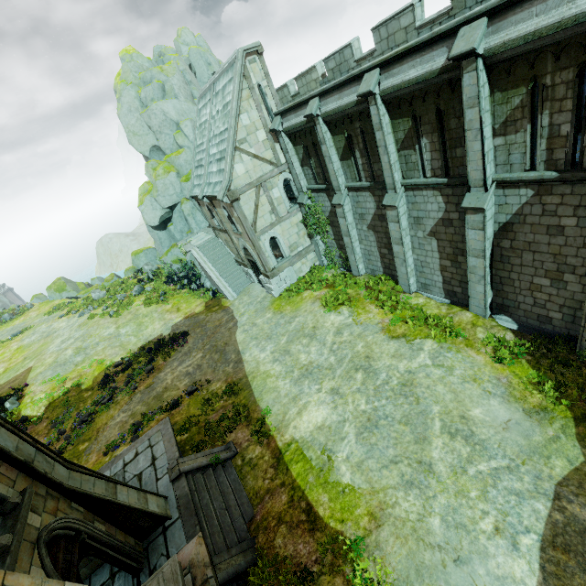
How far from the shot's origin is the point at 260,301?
21.1 meters

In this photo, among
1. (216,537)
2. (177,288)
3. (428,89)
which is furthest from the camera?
(177,288)

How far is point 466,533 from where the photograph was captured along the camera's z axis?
23.5 feet

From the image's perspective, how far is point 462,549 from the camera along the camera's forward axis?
23.0 ft

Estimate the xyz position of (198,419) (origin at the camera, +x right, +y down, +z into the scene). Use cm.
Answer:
(-437, 585, 1352)

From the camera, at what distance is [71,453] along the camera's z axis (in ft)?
51.4

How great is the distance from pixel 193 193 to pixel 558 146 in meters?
21.2

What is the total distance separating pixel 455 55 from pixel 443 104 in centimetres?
179

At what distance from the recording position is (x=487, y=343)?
11.2 metres

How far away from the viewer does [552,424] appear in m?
8.59

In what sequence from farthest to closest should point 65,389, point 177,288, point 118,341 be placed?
point 177,288 > point 118,341 > point 65,389

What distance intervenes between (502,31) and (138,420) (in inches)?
815

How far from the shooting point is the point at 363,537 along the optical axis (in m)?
7.76

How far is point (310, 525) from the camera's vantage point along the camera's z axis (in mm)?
8500

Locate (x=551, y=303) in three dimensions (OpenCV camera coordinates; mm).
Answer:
(9056, 369, 10258)

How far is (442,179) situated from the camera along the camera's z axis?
11.1m

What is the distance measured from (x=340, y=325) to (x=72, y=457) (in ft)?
51.4

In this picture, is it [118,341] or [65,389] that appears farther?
[118,341]

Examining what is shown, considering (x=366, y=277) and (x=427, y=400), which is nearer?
(x=427, y=400)

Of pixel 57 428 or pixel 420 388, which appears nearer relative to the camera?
pixel 420 388

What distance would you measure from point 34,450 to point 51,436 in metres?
13.8

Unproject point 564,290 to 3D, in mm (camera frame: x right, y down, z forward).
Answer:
(9020, -76, 9734)

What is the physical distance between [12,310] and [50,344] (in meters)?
23.9
